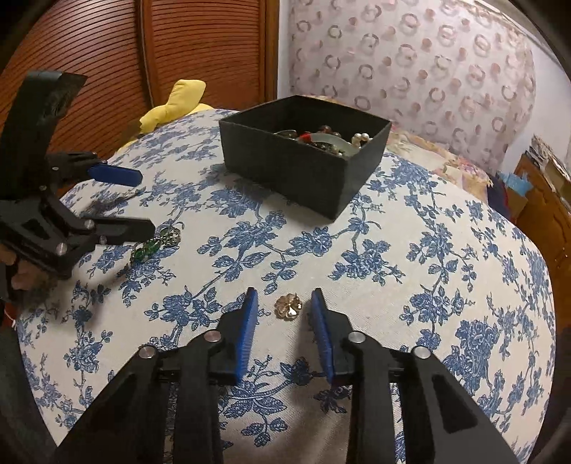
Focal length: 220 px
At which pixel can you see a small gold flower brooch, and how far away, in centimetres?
[288, 306], 12.8 cm

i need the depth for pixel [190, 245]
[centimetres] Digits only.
15.7

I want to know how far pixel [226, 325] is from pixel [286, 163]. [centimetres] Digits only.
12.5

